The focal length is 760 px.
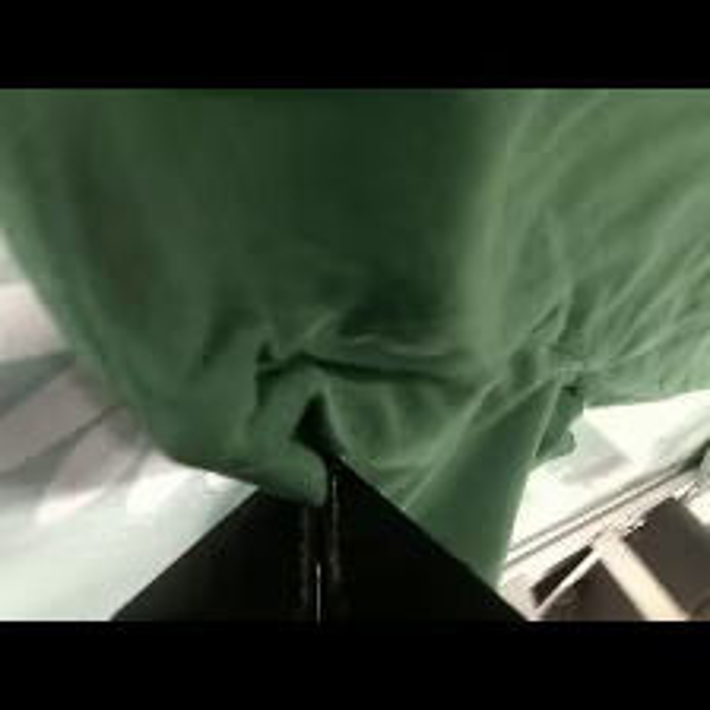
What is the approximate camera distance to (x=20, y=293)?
9.9 cm
